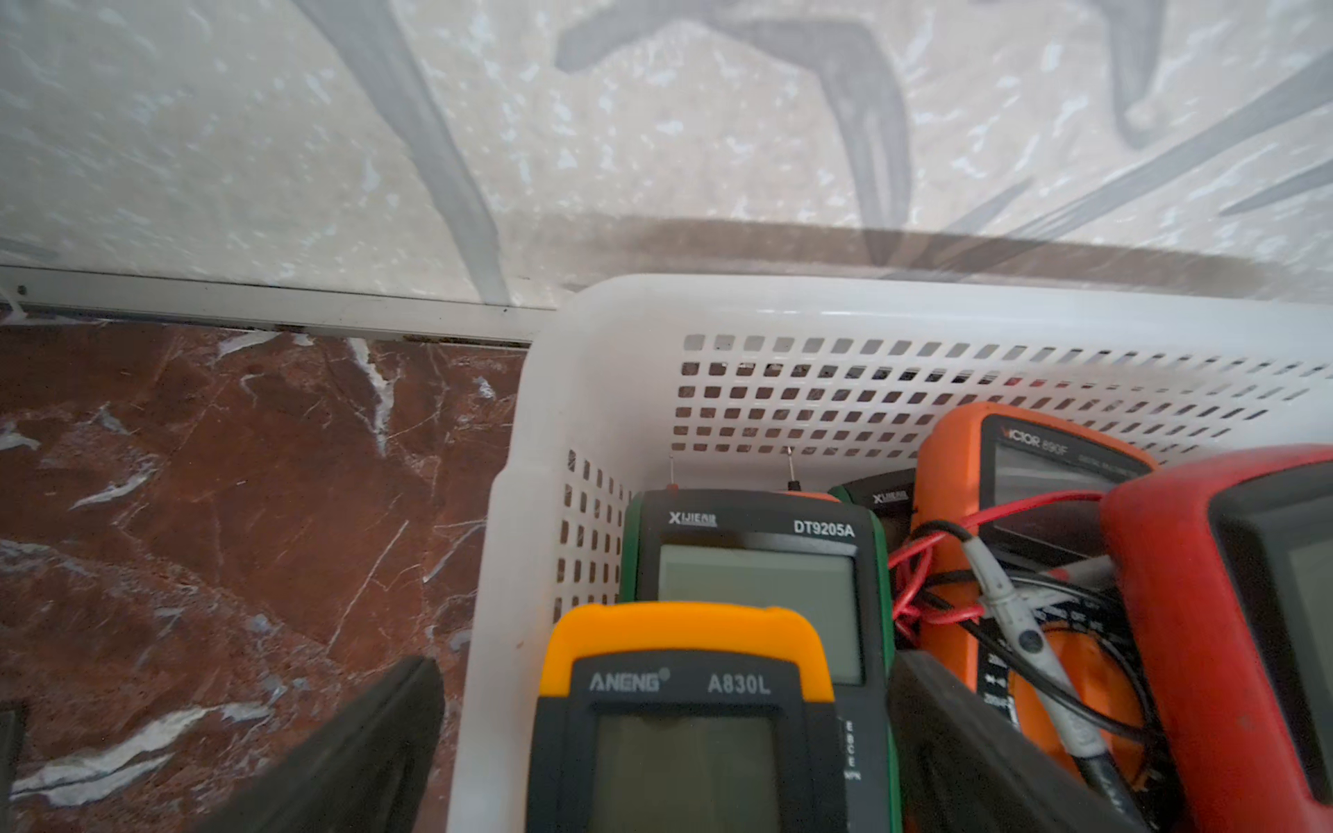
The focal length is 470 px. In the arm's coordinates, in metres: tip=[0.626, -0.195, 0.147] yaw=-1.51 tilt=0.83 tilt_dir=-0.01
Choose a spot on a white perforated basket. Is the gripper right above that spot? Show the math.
White perforated basket: pixel (705, 368)
Spot straight below the gripper: (659, 669)
Error right in the picture: about 0.019 m
Error up in the picture: about 0.089 m
Picture right, in the arm's axes = (cos(yaw), sin(yaw)) = (cos(-1.51), sin(-1.51)) = (0.061, -0.998)
Picture up, in the arm's axes = (-sin(yaw), cos(yaw)) = (0.998, 0.061)
Move = error right * picture right + error up * picture up = 0.019 * (0.061, -0.998) + 0.089 * (0.998, 0.061) = (0.090, -0.014) m
Target = tip + move = (0.626, -0.195) + (0.090, -0.014) = (0.716, -0.209) m
Length of the move = sqrt(0.090^2 + (-0.014)^2) = 0.091 m
Lined up (within 0.02 m)? 0.091 >= 0.02, so no
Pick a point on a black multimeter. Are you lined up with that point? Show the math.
Black multimeter: pixel (789, 550)
Spot straight below the gripper: (659, 669)
Error right in the picture: about 0.045 m
Error up in the picture: about 0.028 m
Picture right, in the arm's axes = (cos(yaw), sin(yaw)) = (cos(-1.51), sin(-1.51)) = (0.061, -0.998)
Picture up, in the arm's axes = (-sin(yaw), cos(yaw)) = (0.998, 0.061)
Move = error right * picture right + error up * picture up = 0.045 * (0.061, -0.998) + 0.028 * (0.998, 0.061) = (0.031, -0.043) m
Target = tip + move = (0.626, -0.195) + (0.031, -0.043) = (0.657, -0.238) m
Length of the move = sqrt(0.031^2 + (-0.043)^2) = 0.053 m
Lined up (within 0.02 m)? 0.053 >= 0.02, so no
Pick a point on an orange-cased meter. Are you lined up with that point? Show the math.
Orange-cased meter: pixel (997, 455)
Spot straight below the gripper: (659, 669)
Error right in the picture: about 0.128 m
Error up in the picture: about 0.060 m
Picture right, in the arm's axes = (cos(yaw), sin(yaw)) = (cos(-1.51), sin(-1.51)) = (0.061, -0.998)
Picture up, in the arm's axes = (-sin(yaw), cos(yaw)) = (0.998, 0.061)
Move = error right * picture right + error up * picture up = 0.128 * (0.061, -0.998) + 0.060 * (0.998, 0.061) = (0.068, -0.124) m
Target = tip + move = (0.626, -0.195) + (0.068, -0.124) = (0.694, -0.319) m
Length of the move = sqrt(0.068^2 + (-0.124)^2) = 0.141 m
Lined up (within 0.02 m)? 0.141 >= 0.02, so no
